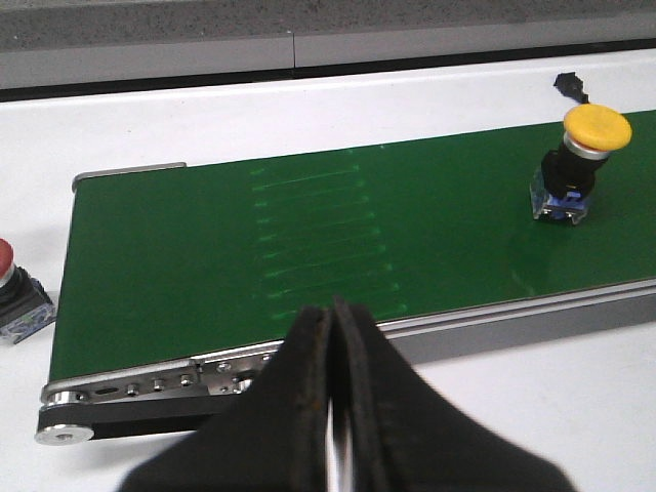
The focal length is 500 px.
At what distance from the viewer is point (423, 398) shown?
2.86 inches

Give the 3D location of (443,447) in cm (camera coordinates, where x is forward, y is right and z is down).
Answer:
(6.0, 1.4, 2.7)

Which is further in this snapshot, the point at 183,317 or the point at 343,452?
the point at 183,317

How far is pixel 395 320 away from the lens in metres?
0.298

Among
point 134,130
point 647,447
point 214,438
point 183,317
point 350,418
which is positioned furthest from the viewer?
point 134,130

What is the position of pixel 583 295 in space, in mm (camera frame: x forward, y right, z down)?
(315, 159, 45)

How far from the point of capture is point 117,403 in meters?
0.268

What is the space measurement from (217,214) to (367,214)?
102 millimetres

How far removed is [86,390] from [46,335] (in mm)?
113

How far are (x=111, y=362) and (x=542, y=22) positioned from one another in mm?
530

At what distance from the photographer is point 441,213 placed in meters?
0.347

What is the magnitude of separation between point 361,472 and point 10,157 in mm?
498

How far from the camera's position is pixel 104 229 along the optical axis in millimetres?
331

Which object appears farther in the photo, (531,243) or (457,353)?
(457,353)

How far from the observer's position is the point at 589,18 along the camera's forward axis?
55.4 cm

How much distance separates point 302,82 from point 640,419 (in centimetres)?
42.0

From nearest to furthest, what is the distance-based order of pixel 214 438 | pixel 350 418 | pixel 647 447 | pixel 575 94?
pixel 214 438, pixel 350 418, pixel 647 447, pixel 575 94

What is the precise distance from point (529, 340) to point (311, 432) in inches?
13.33

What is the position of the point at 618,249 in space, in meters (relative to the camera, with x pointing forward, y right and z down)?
(0.332, 0.189, 0.017)

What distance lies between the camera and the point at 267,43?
1.668 feet

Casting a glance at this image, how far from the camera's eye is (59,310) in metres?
0.295

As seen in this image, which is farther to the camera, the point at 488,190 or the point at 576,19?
the point at 576,19

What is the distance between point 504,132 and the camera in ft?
1.307
